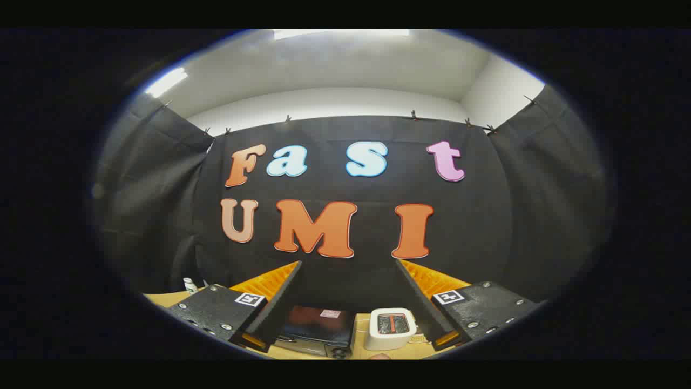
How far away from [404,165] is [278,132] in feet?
2.28

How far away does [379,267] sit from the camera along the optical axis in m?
0.65

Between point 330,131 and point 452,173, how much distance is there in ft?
2.08

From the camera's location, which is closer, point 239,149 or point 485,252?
point 485,252

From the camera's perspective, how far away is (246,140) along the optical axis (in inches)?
34.67

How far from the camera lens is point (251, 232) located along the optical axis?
746 mm

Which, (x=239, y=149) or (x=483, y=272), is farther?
(x=239, y=149)

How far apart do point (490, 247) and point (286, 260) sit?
3.133ft

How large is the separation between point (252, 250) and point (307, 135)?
708mm

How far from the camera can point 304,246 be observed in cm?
70.2

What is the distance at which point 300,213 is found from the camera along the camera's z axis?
0.74 m

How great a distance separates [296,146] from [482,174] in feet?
3.14

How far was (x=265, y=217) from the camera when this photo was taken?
2.465 feet

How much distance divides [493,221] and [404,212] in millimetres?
476

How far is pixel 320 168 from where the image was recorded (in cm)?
77.5

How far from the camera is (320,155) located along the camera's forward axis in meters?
0.79

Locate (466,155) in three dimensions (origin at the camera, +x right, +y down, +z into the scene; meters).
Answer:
(0.584, -0.264, 0.724)

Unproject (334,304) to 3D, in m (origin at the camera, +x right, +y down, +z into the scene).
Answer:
(-0.067, 0.500, 0.630)

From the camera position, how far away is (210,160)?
892 millimetres

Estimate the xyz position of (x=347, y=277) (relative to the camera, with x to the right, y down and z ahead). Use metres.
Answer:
(-0.009, 0.351, 0.655)
